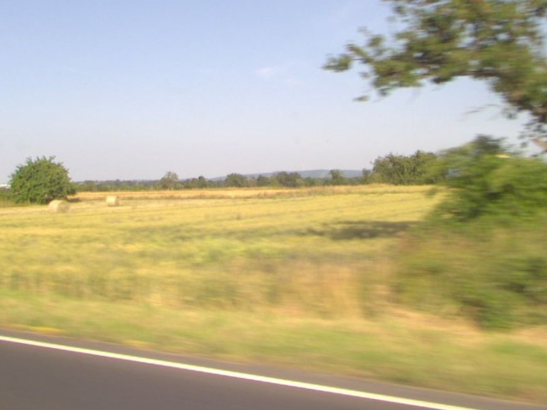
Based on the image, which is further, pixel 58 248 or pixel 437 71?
pixel 58 248

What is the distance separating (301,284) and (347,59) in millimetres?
7245

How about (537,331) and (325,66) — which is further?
(325,66)

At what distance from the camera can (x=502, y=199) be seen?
49.5 feet

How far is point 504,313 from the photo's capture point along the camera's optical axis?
355 inches

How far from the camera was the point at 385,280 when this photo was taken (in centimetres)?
1025

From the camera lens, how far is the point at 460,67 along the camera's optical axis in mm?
15215

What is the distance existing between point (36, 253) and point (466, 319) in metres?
11.9

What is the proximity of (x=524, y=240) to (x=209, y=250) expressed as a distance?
336 inches

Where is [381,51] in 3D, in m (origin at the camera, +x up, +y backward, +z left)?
(3.36, -15.34, -2.43)

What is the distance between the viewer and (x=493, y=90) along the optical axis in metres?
14.3

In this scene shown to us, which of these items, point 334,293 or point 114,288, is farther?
point 114,288

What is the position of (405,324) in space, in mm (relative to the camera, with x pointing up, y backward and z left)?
(-1605, -9469, -1821)

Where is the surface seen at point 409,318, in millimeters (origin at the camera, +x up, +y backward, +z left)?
(-1546, -9614, -1907)

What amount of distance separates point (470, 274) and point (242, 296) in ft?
12.2

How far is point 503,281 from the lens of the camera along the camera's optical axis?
919 centimetres

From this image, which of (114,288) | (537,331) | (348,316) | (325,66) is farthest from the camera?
(325,66)

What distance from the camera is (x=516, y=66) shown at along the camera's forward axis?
15.4 m

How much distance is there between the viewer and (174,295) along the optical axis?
12154 mm

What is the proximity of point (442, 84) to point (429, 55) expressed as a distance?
71cm

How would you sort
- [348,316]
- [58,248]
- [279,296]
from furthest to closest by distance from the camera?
[58,248], [279,296], [348,316]

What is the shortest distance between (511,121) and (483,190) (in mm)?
2015

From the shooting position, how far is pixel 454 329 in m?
9.16
